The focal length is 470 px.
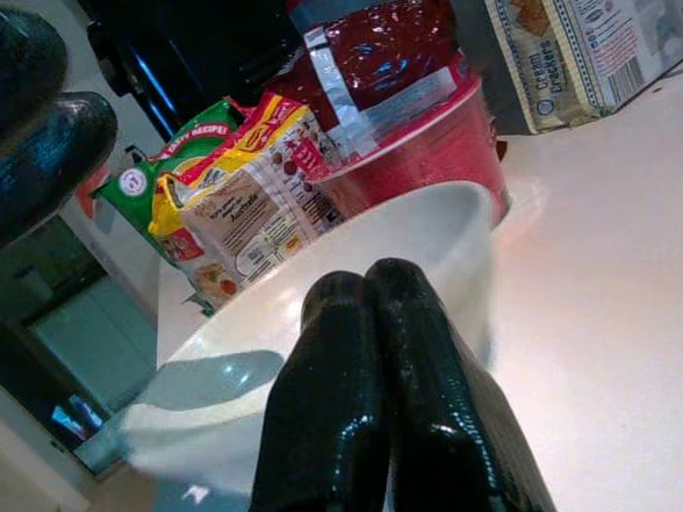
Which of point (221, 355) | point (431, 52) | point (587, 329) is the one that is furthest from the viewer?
point (431, 52)

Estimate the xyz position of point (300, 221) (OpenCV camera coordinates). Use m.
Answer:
(-0.032, -0.027, 0.356)

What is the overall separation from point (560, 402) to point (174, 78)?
451 mm

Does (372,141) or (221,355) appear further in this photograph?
(372,141)

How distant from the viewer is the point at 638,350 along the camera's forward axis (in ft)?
0.54

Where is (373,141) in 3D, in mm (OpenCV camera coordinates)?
(26, -96, 390)

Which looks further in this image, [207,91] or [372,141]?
[207,91]

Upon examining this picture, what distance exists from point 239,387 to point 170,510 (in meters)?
0.07

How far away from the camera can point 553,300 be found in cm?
21.3

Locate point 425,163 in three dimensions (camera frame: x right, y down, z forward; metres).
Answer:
(0.050, -0.056, 0.279)

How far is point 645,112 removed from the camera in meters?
0.33

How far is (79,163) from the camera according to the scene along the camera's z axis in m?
0.10

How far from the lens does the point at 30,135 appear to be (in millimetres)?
92

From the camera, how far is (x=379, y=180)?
11.22 inches

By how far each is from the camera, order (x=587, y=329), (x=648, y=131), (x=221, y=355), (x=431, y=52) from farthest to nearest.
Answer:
(x=431, y=52) > (x=648, y=131) > (x=221, y=355) > (x=587, y=329)

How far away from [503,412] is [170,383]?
192mm

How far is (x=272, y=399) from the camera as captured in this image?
0.217 ft

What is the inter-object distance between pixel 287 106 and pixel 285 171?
63 mm

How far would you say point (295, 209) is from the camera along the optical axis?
13.96 inches

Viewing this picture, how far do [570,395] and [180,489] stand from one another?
0.20 metres

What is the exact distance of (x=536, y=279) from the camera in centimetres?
23.4

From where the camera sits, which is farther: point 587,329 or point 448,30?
point 448,30

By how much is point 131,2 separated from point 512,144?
0.38 metres
